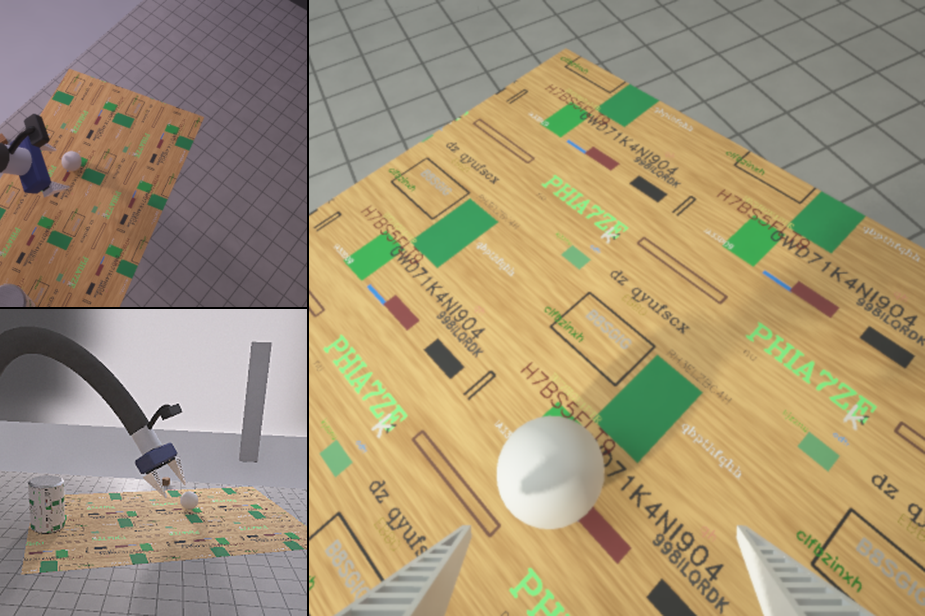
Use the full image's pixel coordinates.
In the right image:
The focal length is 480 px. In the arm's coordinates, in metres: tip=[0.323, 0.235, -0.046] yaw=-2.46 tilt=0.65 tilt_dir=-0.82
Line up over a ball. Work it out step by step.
Ball: pixel (550, 472)
Spot straight below the gripper: (609, 541)
Gap right in the picture ≈ -0.021 m
Gap up in the picture ≈ 0.021 m
Picture right, in the arm's axes = (cos(yaw), sin(yaw)) = (cos(-2.46), sin(-2.46)) = (-0.777, -0.630)
Picture up, in the arm's axes = (-sin(yaw), cos(yaw)) = (0.630, -0.777)
Move = gap right * picture right + gap up * picture up = -0.021 * (-0.777, -0.630) + 0.021 * (0.630, -0.777) = (0.030, -0.003) m
Target = tip + move = (0.323, 0.235) + (0.030, -0.003) = (0.353, 0.232) m
Length of the move = sqrt(0.030^2 + (-0.003)^2) = 0.030 m
Lined up before moving (within 0.02 m)? 0.030 >= 0.02, so no
